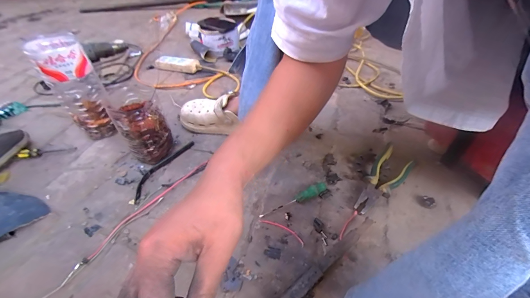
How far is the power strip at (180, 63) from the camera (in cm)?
90.0
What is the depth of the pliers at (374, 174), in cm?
51.0
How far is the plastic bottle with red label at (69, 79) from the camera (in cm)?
61.1
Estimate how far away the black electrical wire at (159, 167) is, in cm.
57.0
